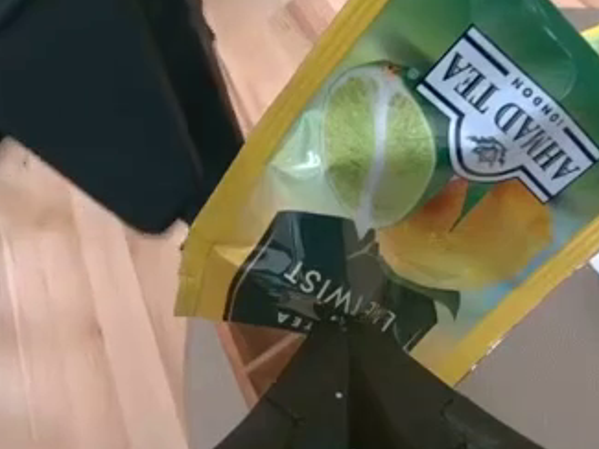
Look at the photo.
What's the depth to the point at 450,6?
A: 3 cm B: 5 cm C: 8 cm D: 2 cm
C
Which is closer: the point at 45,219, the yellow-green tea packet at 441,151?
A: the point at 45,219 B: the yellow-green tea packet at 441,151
B
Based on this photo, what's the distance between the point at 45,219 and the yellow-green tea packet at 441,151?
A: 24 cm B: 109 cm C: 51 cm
C
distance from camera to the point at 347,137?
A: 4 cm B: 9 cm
B
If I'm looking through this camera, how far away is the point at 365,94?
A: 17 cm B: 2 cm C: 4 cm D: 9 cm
D
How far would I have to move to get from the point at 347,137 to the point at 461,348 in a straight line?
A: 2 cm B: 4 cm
B
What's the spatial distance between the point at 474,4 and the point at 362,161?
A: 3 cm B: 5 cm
A
